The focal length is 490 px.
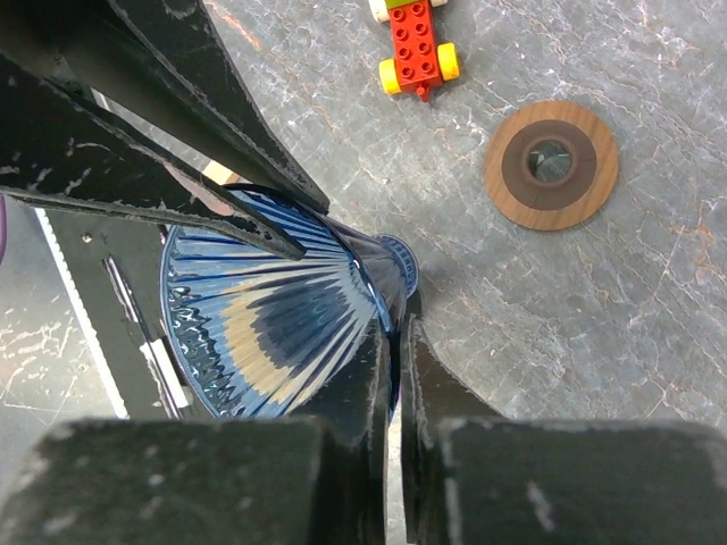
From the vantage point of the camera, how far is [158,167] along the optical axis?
0.102 meters

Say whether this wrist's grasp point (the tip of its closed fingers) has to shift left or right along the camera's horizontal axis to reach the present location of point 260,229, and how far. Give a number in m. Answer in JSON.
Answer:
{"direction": "left", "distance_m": 0.038}

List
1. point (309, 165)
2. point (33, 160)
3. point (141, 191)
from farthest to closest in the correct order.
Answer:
1. point (309, 165)
2. point (141, 191)
3. point (33, 160)

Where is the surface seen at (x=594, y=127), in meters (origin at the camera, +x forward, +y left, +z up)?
(0.353, -0.173, 0.108)

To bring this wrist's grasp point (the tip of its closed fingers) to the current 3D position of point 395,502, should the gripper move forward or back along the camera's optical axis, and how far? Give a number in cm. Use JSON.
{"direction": "back", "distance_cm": 7.4}

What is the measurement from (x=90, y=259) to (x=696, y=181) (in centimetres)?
55.2

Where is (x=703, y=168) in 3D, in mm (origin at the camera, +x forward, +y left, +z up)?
(340, -250, 76)

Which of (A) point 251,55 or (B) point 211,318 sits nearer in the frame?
(B) point 211,318

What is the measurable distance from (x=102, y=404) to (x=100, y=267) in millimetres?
138

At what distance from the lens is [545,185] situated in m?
0.352

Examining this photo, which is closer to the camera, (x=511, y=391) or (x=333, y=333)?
(x=333, y=333)

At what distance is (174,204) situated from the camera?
10.9cm

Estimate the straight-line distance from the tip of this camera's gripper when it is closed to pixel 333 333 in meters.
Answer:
0.044

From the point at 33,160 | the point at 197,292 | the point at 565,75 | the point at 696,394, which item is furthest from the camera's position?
the point at 565,75

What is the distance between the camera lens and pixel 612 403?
1.173ft

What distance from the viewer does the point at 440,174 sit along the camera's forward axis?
15.94 inches

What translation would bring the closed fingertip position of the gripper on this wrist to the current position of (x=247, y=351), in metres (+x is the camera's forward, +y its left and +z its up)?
(0.036, 0.053, -0.012)

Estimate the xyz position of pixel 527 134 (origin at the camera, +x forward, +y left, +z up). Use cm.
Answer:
(36.7, -12.6, 10.6)

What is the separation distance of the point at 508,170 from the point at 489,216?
0.040 metres

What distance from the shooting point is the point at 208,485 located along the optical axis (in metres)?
0.032

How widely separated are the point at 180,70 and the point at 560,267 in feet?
1.095

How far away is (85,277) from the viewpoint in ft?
1.701

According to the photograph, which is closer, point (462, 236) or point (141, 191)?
point (141, 191)

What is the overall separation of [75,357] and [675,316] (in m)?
0.555

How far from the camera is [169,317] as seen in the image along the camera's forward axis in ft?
0.584

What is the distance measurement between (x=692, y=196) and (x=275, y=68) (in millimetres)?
366

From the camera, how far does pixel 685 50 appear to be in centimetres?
34.5
